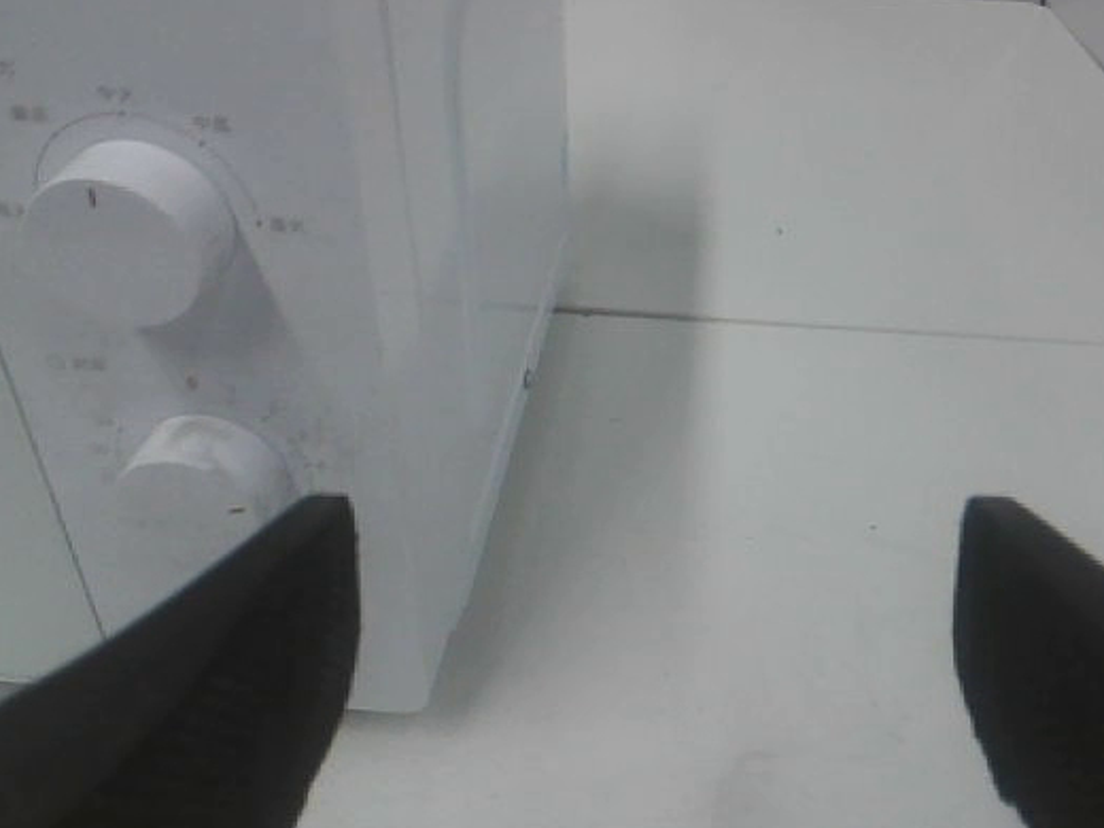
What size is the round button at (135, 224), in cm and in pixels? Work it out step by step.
Physical size ~ 3.9 cm
Endpoints: (71, 298), (189, 164)
Size in pixels = sqrt((189 - 71)**2 + (298 - 164)**2) = 179 px
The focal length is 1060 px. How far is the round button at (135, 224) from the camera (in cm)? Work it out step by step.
Distance = focal length * physical size / size in pixels = 1060 * 3.9 / 179 = 23.1 cm
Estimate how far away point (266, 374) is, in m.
0.257
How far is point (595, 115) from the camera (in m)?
0.771
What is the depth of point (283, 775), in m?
0.095
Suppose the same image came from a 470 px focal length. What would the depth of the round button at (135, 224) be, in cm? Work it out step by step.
Distance = focal length * physical size / size in pixels = 470 * 3.9 / 179 = 10.2 cm
